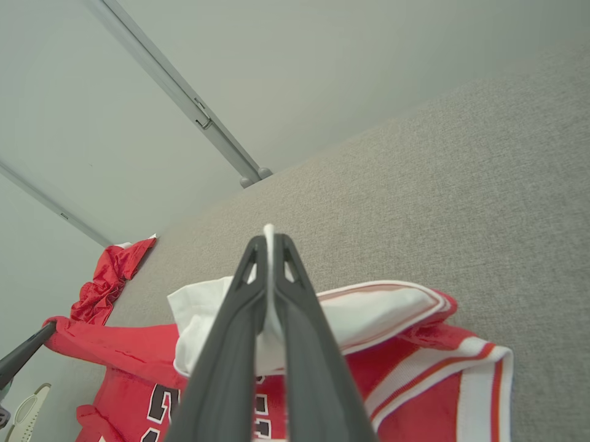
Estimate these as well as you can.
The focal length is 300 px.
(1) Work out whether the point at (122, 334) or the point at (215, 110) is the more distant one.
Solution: the point at (215, 110)
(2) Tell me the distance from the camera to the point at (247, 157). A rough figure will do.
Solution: about 84 cm
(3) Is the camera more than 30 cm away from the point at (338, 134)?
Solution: yep
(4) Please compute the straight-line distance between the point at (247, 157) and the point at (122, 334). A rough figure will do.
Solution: about 63 cm
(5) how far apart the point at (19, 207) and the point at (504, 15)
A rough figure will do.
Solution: about 160 cm
